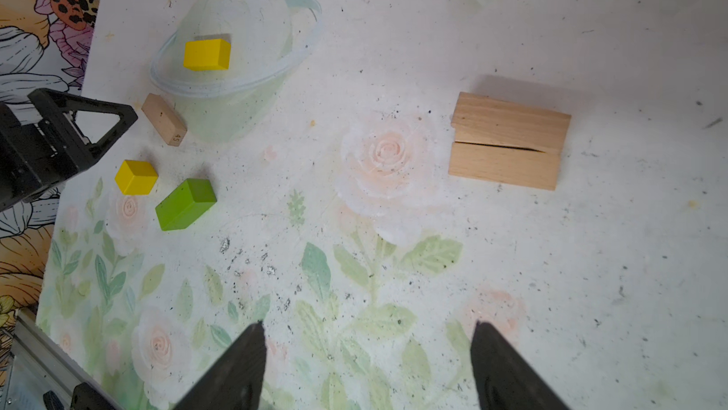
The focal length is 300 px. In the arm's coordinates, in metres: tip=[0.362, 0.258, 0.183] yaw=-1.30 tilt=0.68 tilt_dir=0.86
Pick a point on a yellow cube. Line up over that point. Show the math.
Yellow cube: at (137, 176)
Going straight down, the gripper lands at: (449, 249)
Gap right in the picture ≈ -0.372 m
Gap up in the picture ≈ 0.064 m
Picture right, in the arm's axes = (cos(yaw), sin(yaw)) = (cos(-1.30), sin(-1.30)) = (0.267, -0.964)
Picture up, in the arm's axes = (-sin(yaw), cos(yaw)) = (0.964, 0.267)
Move = gap right × picture right + gap up × picture up = -0.372 × (0.267, -0.964) + 0.064 × (0.964, 0.267) = (-0.038, 0.376) m
New position = tip + move = (0.362, 0.258) + (-0.038, 0.376) = (0.324, 0.634) m
Length of the move = √((-0.038)² + 0.376²) = 0.378 m
Lined up to begin with (within 0.02 m)? 0.378 ≥ 0.02, so no
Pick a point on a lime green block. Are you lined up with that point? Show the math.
Lime green block: at (191, 198)
Going straight down, the gripper lands at: (449, 249)
Gap right in the picture ≈ -0.269 m
Gap up in the picture ≈ 0.038 m
Picture right, in the arm's axes = (cos(yaw), sin(yaw)) = (cos(-1.30), sin(-1.30)) = (0.267, -0.964)
Picture up, in the arm's axes = (-sin(yaw), cos(yaw)) = (0.964, 0.267)
Move = gap right × picture right + gap up × picture up = -0.269 × (0.267, -0.964) + 0.038 × (0.964, 0.267) = (-0.035, 0.269) m
New position = tip + move = (0.362, 0.258) + (-0.035, 0.269) = (0.327, 0.527) m
Length of the move = √((-0.035)² + 0.269²) = 0.271 m
Lined up (within 0.02 m)? 0.271 ≥ 0.02, so no
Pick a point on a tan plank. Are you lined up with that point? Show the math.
Tan plank: at (488, 120)
Going straight down, the gripper lands at: (449, 249)
Gap right in the picture ≈ 0.035 m
Gap up in the picture ≈ 0.092 m
Picture right, in the arm's axes = (cos(yaw), sin(yaw)) = (cos(-1.30), sin(-1.30)) = (0.267, -0.964)
Picture up, in the arm's axes = (-sin(yaw), cos(yaw)) = (0.964, 0.267)
Move = gap right × picture right + gap up × picture up = 0.035 × (0.267, -0.964) + 0.092 × (0.964, 0.267) = (0.098, -0.009) m
New position = tip + move = (0.362, 0.258) + (0.098, -0.009) = (0.460, 0.249) m
Length of the move = √(0.098² + (-0.009)²) = 0.098 m
Lined up (within 0.02 m)? 0.098 ≥ 0.02, so no
